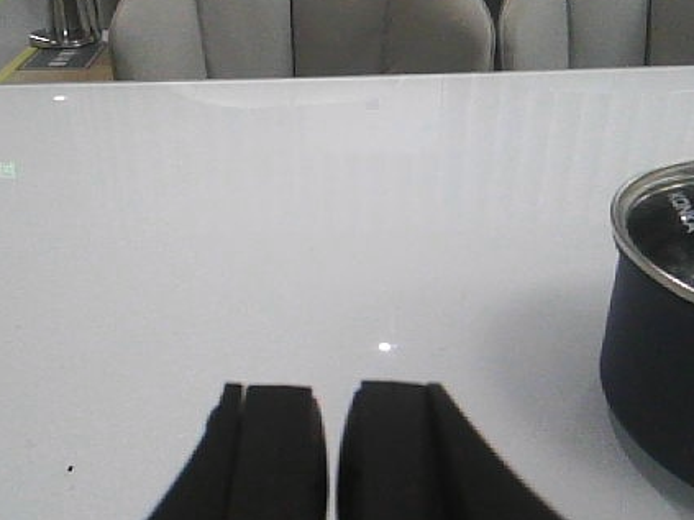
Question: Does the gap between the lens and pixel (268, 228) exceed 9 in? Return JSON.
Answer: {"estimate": true}

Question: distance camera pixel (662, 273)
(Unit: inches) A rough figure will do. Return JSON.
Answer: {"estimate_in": 12}

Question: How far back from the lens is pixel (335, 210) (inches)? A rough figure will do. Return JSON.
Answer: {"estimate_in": 22}

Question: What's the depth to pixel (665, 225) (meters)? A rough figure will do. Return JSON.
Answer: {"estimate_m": 0.40}

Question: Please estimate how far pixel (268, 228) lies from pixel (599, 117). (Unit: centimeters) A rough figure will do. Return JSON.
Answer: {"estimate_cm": 35}

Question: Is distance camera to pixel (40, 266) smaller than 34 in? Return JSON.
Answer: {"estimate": true}

